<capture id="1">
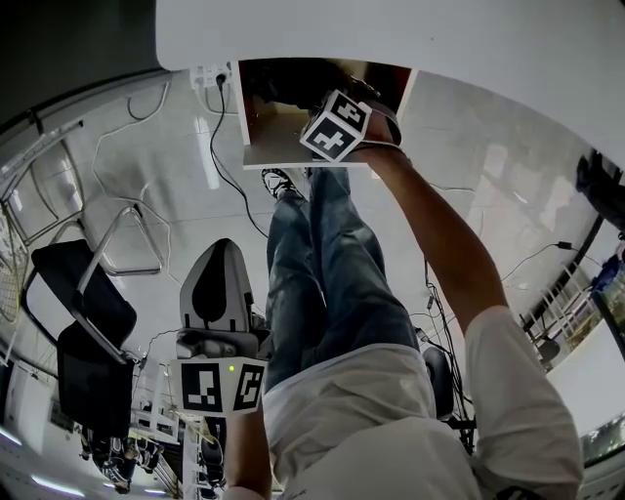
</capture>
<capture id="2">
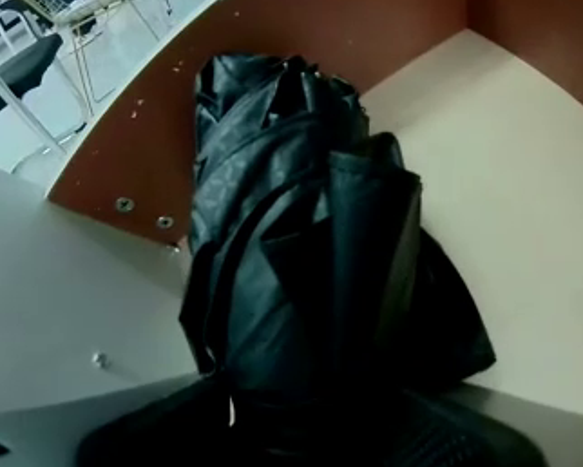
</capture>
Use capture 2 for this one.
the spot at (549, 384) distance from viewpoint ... 7.6 centimetres.
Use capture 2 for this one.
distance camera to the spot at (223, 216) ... 7.9 centimetres.
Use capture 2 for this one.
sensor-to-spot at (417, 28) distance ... 12.5 centimetres.
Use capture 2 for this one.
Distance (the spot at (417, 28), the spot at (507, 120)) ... 7.4 centimetres.
